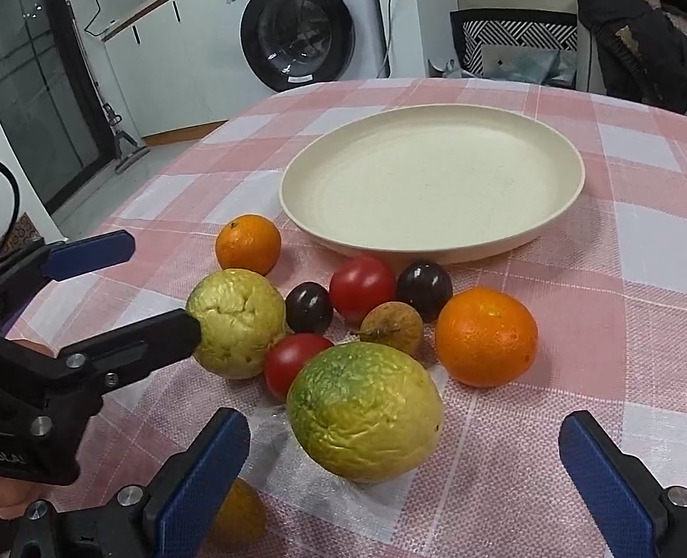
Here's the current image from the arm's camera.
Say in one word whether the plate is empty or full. Empty
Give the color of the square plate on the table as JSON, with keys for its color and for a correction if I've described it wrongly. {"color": "cream", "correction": "The plate is round, not square."}
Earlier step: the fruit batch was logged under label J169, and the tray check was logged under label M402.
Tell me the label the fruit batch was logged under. J169
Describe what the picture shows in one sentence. Robot gripper jaws reach over a table with a pink and white checked cloth, where assorted small fruits lie in front of a plate, with a front-loading washing machine in the background.
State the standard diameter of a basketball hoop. 18 inches (about 46 cm)
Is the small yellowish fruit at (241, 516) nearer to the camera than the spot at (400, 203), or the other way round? the small yellowish fruit at (241, 516)
